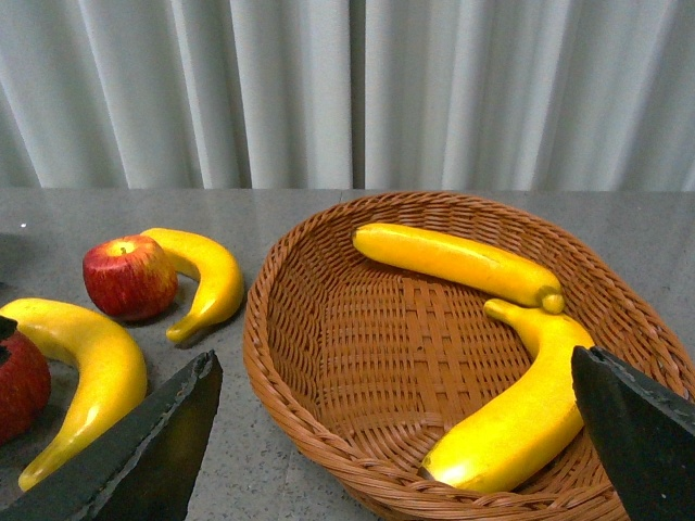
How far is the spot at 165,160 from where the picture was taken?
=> 67.6 centimeters
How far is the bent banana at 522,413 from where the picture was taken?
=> 21.9 centimeters
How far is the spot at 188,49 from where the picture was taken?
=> 57.3 centimeters
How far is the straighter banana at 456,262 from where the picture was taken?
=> 37.1 centimeters
